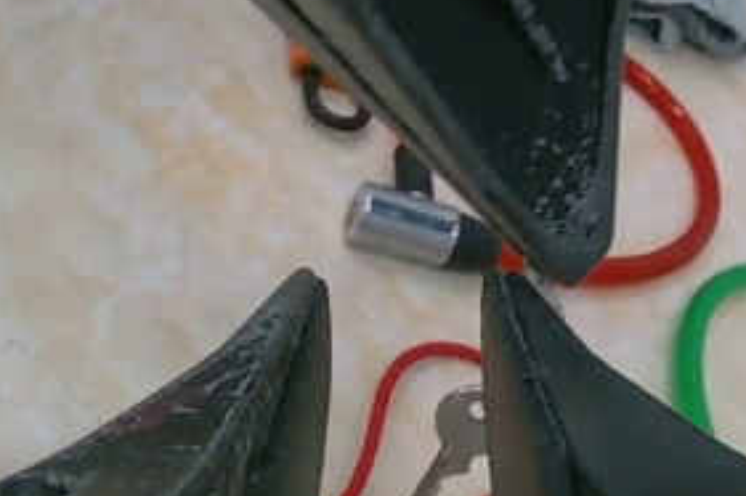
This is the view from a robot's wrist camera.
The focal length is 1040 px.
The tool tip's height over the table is eighteen centimetres.
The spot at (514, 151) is nineteen centimetres above the table.
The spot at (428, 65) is twenty centimetres above the table.
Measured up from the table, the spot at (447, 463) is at zero centimetres.
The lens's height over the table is twenty-nine centimetres.
